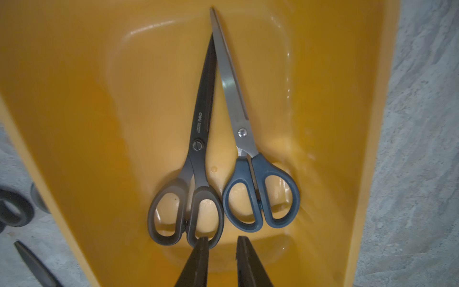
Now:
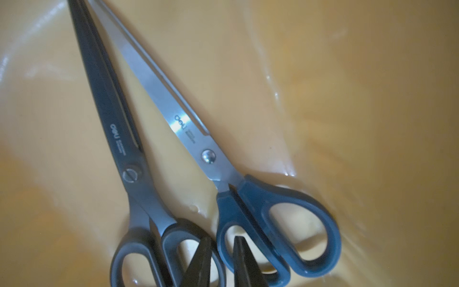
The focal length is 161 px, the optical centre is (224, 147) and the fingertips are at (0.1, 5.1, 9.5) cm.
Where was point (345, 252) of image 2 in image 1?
[298, 217]
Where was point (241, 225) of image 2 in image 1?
[245, 183]
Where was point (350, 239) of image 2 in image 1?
[304, 208]
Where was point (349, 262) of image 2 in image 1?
[300, 225]
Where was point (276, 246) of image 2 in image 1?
[262, 202]
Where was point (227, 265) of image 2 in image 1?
[226, 212]
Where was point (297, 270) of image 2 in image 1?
[268, 221]
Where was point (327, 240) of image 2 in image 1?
[290, 207]
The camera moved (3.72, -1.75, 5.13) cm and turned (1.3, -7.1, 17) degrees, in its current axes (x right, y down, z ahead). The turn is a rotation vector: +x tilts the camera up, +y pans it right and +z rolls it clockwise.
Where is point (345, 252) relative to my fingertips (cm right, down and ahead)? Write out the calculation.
Match in image 1: (298, 217)
Lens distortion: small
Corrected for the turn = (298, 217) rotated by (-1.3, 7.1, -17) degrees = (344, 197)
Parallax in y = 197 - 252 = -55 px
Pixels from centre = 197 - 147 = 50 px
Depth = (focal length * move down - pixels from centre * move ahead) / parallax = (161 * (-1.75) - 50 * 5.13) / (-55) = (-281.75 - 256.5) / (-55) = -538.25 / (-55) = 9.8 cm
Right of the camera ≈ 7.4 cm
Down from the camera ≈ 5.9 cm
Offset = (right, down, depth) - fingertips = (7.4, 5.9, 9.8) - (0.1, 5.1, 9.5) = (7.3, 0.8, 0.3) cm
Between the fingers? no
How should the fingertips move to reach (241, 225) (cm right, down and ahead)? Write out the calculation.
Match in image 1: (245, 183)
Lens distortion: small
Corrected for the turn = (245, 183) rotated by (-1.3, 7.1, -17) degrees = (276, 177)
Parallax in y = 177 - 225 = -48 px
Pixels from centre = 177 - 147 = 30 px
Depth = (focal length * move down - pixels from centre * move ahead) / parallax = (161 * (-1.75) - 30 * 5.13) / (-48) = (-281.75 - 153.9) / (-48) = -435.65 / (-48) = 9.1 cm
Right of the camera ≈ 0.9 cm
Down from the camera ≈ 4.1 cm
Offset = (right, down, depth) - fingertips = (0.9, 4.1, 9.1) - (0.1, 5.1, 9.5) = (0.8, -1.0, -0.4) cm
Between the fingers? maybe
